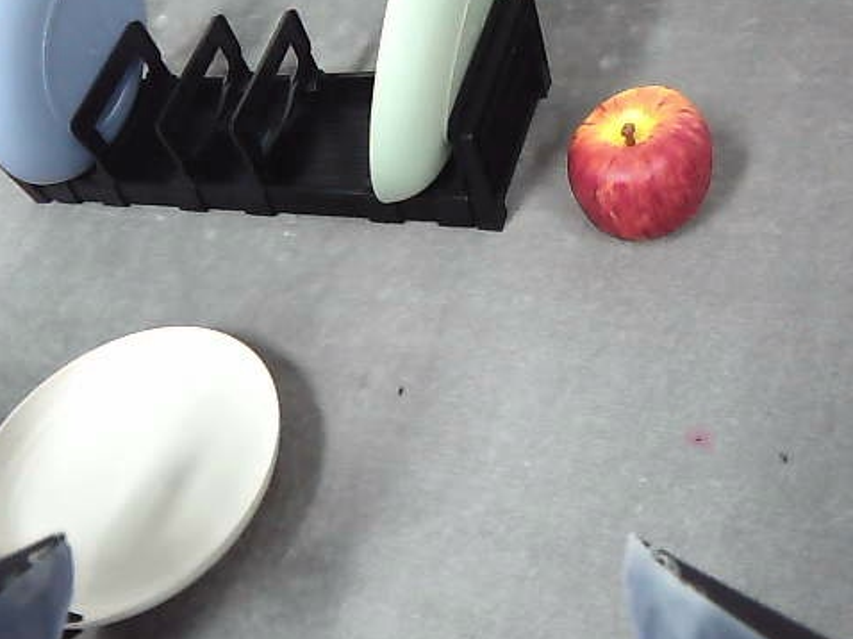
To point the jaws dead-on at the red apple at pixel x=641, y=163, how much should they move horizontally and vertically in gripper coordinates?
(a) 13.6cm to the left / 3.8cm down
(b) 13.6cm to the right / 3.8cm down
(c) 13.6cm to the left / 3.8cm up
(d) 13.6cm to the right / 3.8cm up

(d)

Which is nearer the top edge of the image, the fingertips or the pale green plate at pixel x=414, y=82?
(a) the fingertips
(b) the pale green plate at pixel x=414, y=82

(b)

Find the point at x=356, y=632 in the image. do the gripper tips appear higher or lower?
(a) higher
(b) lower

(a)

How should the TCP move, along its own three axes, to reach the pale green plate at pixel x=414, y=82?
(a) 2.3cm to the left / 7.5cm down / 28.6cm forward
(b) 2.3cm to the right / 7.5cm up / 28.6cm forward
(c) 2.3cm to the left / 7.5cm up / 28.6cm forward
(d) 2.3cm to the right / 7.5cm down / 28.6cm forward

(b)

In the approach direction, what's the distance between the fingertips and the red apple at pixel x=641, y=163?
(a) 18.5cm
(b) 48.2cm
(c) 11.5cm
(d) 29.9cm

(d)

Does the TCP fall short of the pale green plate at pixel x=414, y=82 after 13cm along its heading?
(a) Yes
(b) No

(a)

